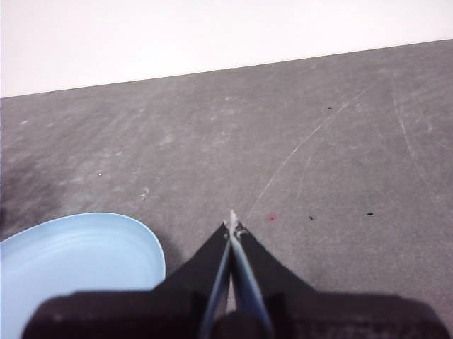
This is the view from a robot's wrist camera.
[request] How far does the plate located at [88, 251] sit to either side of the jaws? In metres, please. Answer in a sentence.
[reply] Relative to the jaws, the side-to-side position of the plate located at [88, 251] is 0.14 metres to the left.
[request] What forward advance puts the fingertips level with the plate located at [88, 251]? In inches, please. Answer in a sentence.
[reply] For the fingertips to be even with the plate located at [88, 251], the arm must advance 6 inches.
